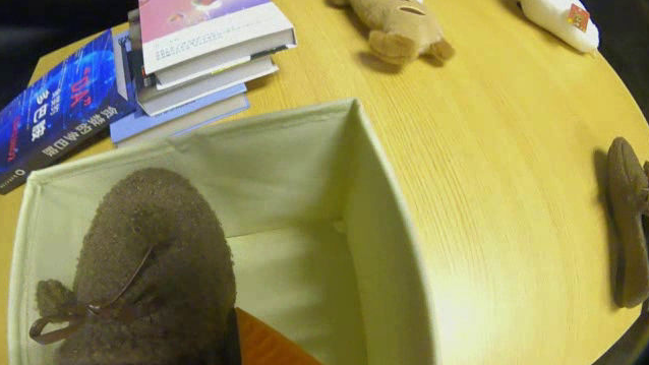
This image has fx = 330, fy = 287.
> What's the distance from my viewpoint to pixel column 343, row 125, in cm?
~18.2 centimeters
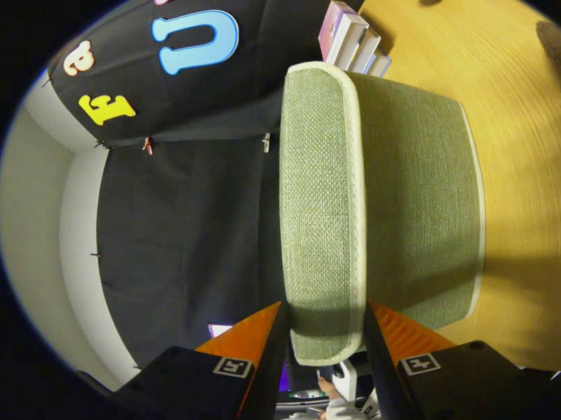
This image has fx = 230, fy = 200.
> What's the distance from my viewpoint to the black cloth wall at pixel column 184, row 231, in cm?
~111.8 centimeters
